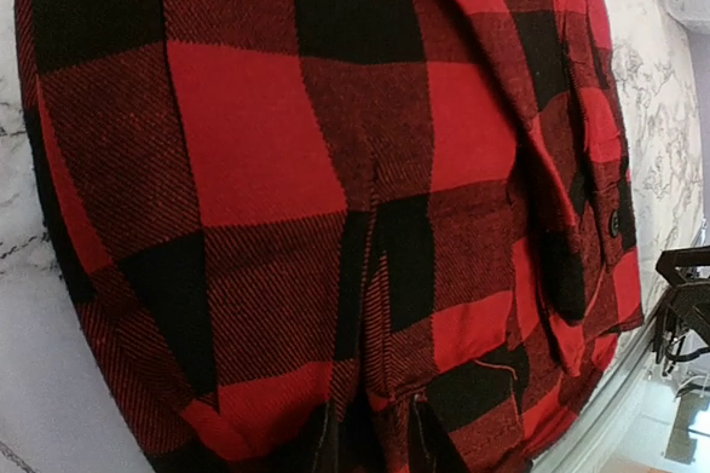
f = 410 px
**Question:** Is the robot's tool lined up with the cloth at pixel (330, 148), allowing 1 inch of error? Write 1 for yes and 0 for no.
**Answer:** 0

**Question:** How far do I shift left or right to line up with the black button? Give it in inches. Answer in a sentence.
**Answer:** To be in line with the black button, the fingertips should slide 5 inches to the right.

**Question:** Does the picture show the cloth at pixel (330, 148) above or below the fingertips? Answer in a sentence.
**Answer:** In the picture, the cloth at pixel (330, 148) is above the fingertips.

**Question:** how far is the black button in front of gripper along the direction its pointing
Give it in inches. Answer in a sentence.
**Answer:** In the pointing direction, the distance still to close between the jaws and the black button is 4 inches.

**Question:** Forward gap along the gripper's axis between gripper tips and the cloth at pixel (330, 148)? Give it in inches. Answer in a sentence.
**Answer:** To be level with the cloth at pixel (330, 148), the gripper must still advance 1 inch.

